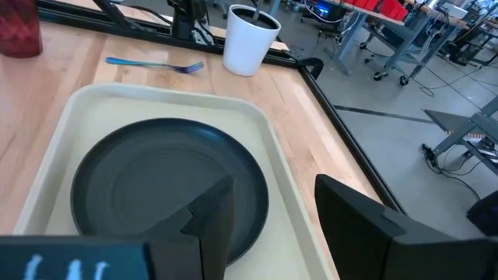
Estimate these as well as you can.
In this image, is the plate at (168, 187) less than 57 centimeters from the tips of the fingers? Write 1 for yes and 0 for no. 1
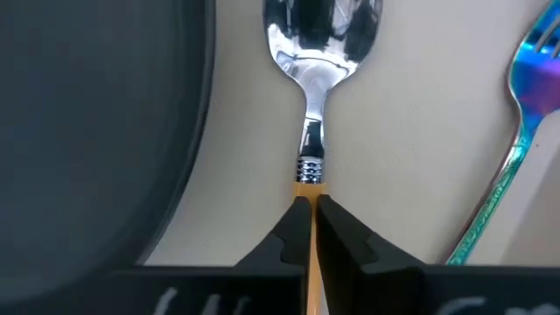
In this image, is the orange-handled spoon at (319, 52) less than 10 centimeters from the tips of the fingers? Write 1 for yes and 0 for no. 1
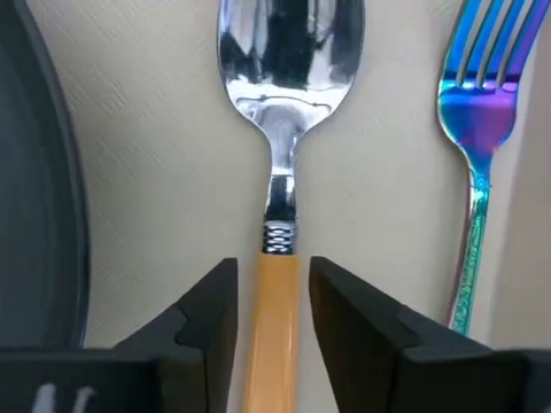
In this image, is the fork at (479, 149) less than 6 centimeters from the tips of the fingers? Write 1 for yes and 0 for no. 0
